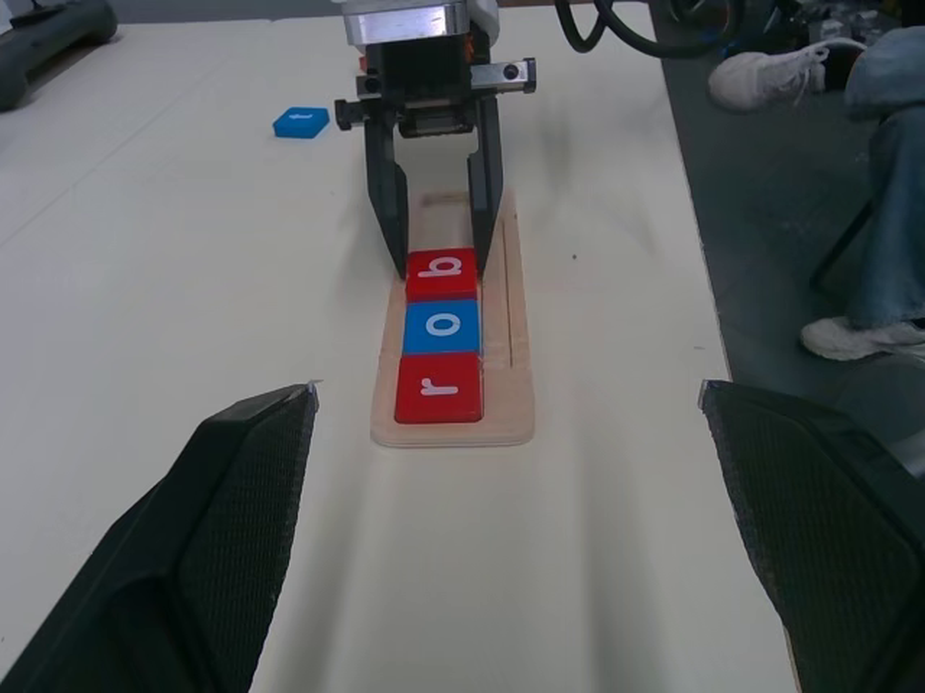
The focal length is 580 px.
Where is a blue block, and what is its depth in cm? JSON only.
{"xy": [438, 325], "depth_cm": 23.7}
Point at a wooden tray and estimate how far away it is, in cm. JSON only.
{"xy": [506, 425], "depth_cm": 20.7}
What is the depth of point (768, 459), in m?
0.082
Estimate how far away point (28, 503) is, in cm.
20.0
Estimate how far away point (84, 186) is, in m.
0.363
